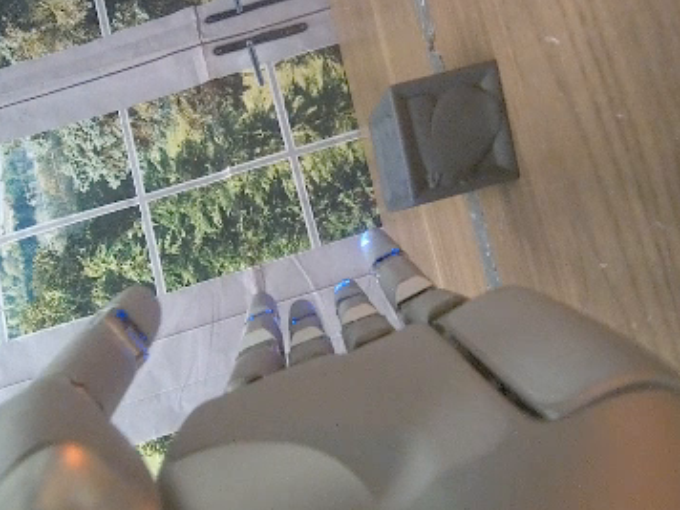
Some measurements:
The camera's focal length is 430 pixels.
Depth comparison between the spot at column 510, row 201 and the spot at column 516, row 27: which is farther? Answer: The spot at column 510, row 201 is further away.
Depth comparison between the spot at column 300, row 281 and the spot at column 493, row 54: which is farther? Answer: The spot at column 300, row 281 is further away.
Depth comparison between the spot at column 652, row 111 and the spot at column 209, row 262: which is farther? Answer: The spot at column 209, row 262 is further away.
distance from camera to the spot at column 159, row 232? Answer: I'd estimate 52.0 cm.
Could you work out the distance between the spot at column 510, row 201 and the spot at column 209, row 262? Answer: approx 38.3 cm
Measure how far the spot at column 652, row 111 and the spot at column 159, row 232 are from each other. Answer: ~49.8 cm
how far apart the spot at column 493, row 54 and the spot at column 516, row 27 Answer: It's about 2.3 cm.
